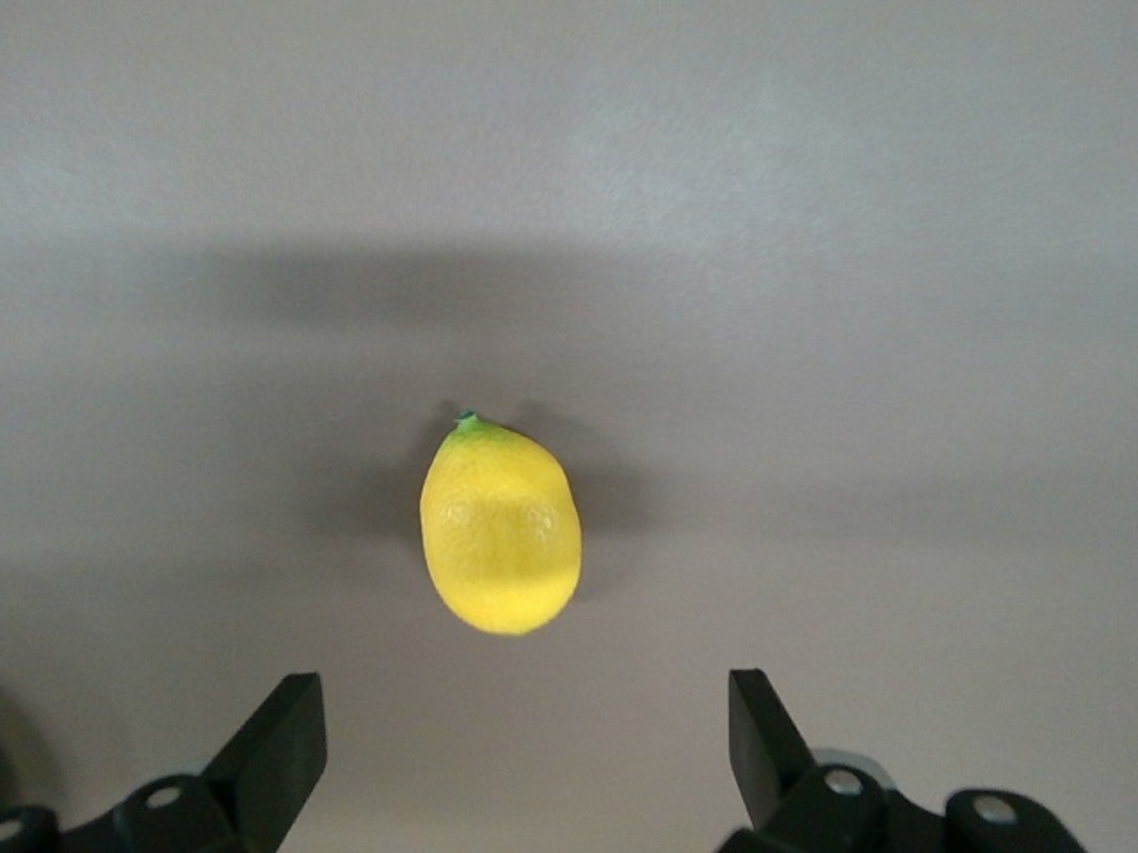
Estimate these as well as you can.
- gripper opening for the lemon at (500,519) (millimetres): 56
